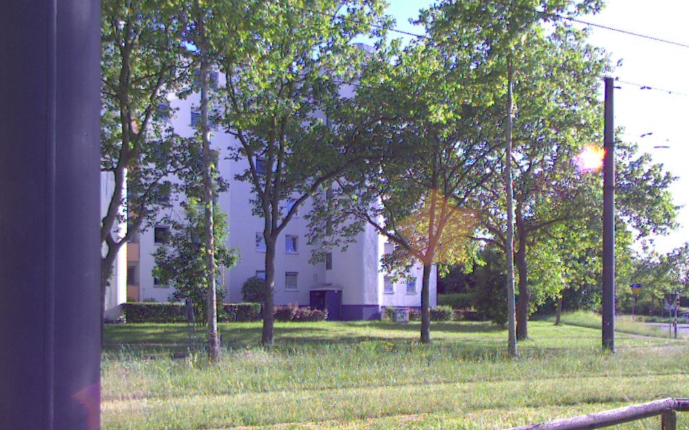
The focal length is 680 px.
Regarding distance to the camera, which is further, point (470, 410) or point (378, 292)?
point (378, 292)

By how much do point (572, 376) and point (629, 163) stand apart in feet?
73.9

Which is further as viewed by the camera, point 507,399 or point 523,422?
point 507,399

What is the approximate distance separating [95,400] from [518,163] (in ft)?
110

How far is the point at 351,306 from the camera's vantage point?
5130 cm

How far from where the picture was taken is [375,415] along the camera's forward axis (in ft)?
26.2

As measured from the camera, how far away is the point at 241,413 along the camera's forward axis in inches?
320

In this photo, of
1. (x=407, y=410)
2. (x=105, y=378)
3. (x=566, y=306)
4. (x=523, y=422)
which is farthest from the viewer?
(x=566, y=306)

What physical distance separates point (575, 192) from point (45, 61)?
96.7 ft

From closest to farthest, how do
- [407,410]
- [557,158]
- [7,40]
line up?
[7,40] < [407,410] < [557,158]

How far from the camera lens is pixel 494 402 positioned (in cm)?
940

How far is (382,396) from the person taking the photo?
9606 millimetres

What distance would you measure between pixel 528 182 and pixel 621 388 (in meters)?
24.0

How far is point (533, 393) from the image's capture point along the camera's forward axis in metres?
10.3

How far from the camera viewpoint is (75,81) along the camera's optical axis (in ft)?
6.38

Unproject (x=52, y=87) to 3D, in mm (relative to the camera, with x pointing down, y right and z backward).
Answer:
(-331, -795, -1870)

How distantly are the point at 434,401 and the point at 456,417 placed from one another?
1.48 m

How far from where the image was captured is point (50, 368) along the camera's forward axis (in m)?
12.7

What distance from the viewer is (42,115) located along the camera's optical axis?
1.84 metres

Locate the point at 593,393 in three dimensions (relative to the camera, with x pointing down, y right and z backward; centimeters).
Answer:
(272, 395, -1076)

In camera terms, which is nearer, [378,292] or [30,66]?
[30,66]

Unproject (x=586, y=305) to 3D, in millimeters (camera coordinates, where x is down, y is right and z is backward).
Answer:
(8777, 24106, -68651)

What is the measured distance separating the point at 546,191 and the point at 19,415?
30.1m
